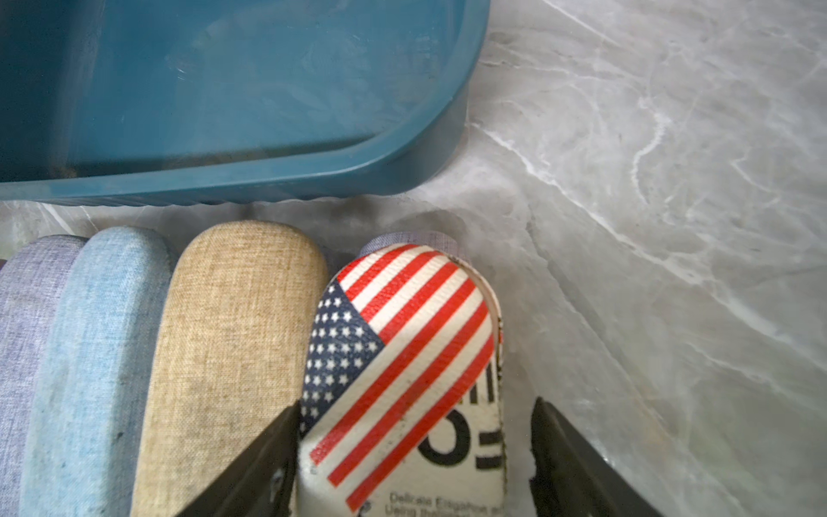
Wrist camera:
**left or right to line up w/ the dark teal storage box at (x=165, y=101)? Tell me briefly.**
Confirmed: left.

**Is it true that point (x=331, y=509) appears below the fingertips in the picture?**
Yes.

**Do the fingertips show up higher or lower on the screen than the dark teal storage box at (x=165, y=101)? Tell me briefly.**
In the photo, the fingertips appear lower than the dark teal storage box at (x=165, y=101).

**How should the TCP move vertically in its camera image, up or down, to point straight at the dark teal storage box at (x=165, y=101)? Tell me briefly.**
Up from the camera's view.

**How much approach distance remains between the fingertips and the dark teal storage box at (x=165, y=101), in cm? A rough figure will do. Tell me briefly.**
Approx. 18 cm.

